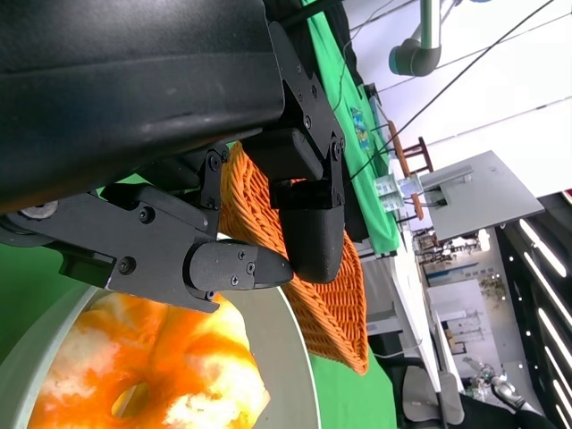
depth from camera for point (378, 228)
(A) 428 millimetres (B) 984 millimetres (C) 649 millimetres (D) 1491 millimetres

B

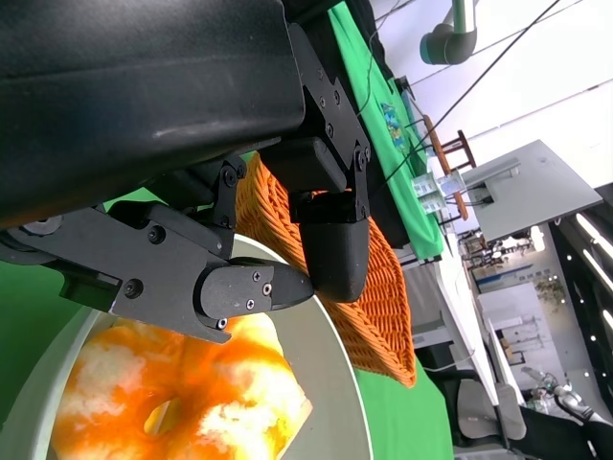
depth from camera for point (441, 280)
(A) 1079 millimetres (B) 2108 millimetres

A

